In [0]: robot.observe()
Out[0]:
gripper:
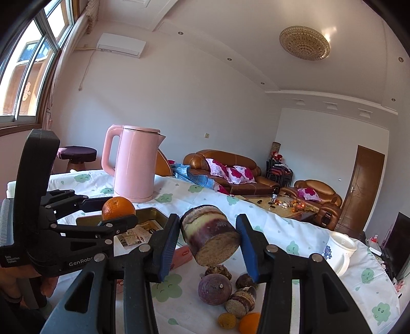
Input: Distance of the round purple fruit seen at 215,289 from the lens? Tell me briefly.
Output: Estimated at 0.18 m.
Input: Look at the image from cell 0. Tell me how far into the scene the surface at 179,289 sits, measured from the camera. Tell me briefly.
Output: Depth: 0.20 m.
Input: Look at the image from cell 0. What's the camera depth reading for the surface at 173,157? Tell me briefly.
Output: Maybe 2.82 m.
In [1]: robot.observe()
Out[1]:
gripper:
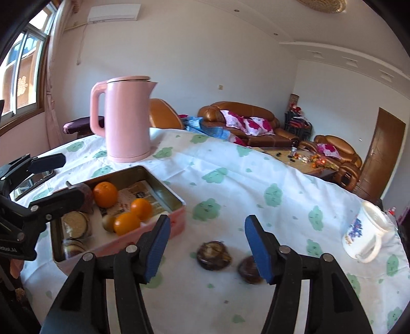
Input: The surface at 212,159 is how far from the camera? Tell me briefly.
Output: Depth: 0.41 m.
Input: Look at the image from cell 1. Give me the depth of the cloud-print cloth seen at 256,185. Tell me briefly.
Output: The camera is 0.36 m from the cloud-print cloth seen at 256,185.
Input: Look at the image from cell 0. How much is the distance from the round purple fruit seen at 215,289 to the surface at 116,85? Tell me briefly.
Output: They're about 2.70 m apart.
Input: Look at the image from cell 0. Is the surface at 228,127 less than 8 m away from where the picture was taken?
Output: yes
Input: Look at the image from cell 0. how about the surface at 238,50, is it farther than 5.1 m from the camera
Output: no
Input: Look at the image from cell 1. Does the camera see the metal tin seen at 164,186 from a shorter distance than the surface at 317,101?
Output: yes
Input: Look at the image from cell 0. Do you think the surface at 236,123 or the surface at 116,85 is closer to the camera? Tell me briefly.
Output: It looks like the surface at 116,85 is nearer.
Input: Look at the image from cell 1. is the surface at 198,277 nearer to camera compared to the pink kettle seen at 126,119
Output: yes
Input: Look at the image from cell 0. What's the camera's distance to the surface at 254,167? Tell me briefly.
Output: 3.73 m or so.
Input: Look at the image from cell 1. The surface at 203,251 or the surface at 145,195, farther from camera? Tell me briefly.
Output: The surface at 145,195 sits farther back.
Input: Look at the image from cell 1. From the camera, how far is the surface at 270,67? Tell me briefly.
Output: Maybe 2.87 m.
